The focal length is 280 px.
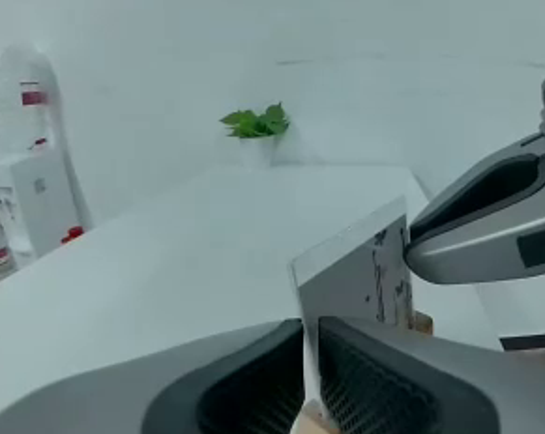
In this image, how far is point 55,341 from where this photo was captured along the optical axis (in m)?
0.24

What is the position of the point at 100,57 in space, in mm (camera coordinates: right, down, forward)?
(-658, -577, 884)

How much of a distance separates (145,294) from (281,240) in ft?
0.65

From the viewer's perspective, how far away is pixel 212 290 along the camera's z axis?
12.60 inches

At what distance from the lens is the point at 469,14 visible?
1.731 ft

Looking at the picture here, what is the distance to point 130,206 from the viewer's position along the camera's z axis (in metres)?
1.09

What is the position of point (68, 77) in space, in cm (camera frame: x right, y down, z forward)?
(-85.5, -54.7, 96.0)

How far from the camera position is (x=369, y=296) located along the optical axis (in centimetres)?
13.2

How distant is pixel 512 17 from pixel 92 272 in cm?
107.2

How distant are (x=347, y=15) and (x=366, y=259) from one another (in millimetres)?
763

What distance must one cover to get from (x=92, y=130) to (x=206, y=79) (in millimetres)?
563

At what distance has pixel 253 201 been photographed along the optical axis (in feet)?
1.88

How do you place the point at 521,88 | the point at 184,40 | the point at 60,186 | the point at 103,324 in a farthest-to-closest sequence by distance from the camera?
the point at 60,186
the point at 184,40
the point at 521,88
the point at 103,324

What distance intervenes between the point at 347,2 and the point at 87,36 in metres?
0.96

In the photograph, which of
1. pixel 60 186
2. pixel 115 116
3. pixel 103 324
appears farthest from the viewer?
pixel 60 186

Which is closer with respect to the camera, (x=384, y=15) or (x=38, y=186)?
(x=384, y=15)

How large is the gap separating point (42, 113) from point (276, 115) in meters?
1.05

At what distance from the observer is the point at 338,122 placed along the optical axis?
0.76m

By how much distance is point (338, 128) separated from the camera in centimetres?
76.1

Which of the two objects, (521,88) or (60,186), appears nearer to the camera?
(521,88)

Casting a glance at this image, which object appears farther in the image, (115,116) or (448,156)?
(115,116)

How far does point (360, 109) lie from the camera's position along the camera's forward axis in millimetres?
723

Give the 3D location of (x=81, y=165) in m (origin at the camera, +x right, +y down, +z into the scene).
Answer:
(-0.827, -0.204, 1.103)
